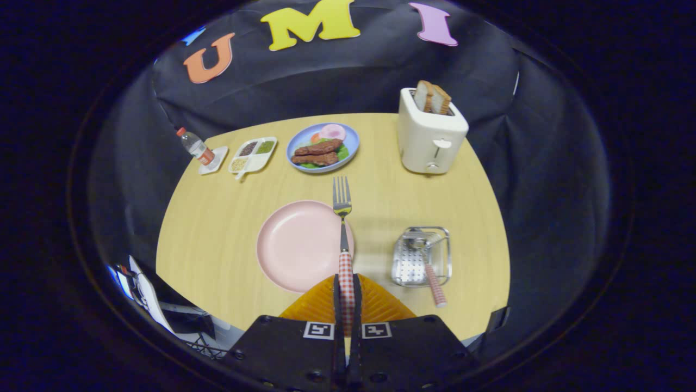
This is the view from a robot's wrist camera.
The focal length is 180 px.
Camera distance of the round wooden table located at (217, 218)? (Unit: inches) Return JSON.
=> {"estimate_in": 15}
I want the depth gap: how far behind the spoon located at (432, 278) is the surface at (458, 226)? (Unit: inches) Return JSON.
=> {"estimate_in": 5}
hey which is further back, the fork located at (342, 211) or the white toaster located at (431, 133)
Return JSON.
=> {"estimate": "white toaster"}
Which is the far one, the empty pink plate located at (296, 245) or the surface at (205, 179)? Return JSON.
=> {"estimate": "surface at (205, 179)"}
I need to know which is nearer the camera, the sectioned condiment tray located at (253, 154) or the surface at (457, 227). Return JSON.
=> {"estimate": "surface at (457, 227)"}
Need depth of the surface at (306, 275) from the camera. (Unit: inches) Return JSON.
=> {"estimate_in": 12}
